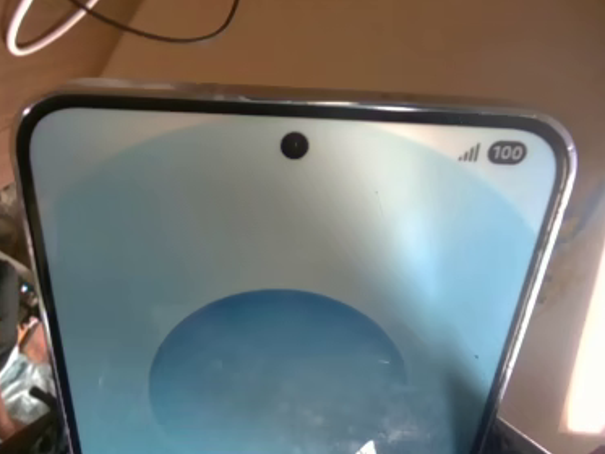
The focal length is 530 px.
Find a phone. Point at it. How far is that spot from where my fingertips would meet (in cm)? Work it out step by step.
Where the fingertips would meet: pixel (269, 437), depth ≈ 9.5 cm
Phone: pixel (291, 239), depth ≈ 7.5 cm
Ahead = object depth - fingertip depth = 7.5 - 9.5 = -2.0 cm
Right of the fingertips ≈ 0.3 cm
Down from the fingertips ≈ -3.5 cm
Distance = √(ahead² + right² + down²) = √((-2.0)² + 0.3² + (-3.5)²) = 4.0 cm
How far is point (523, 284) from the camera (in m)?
0.078
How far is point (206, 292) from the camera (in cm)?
7.9
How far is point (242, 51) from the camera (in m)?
0.850
